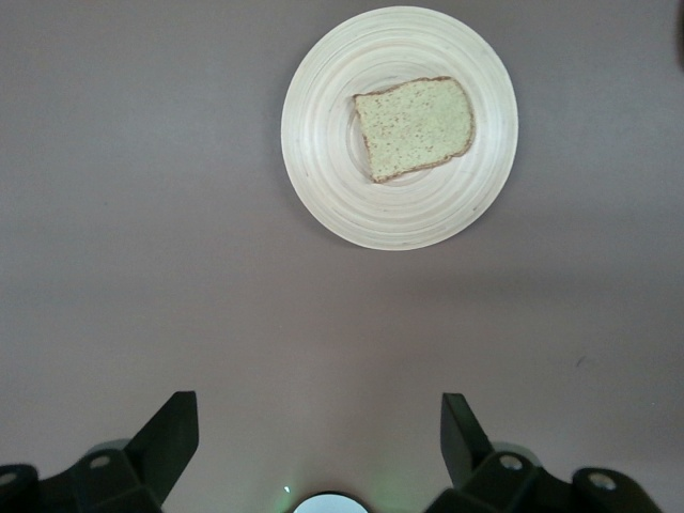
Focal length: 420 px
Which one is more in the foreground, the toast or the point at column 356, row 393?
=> The toast.
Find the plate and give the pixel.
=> column 326, row 160
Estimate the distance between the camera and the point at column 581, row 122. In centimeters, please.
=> ~55.5 cm.
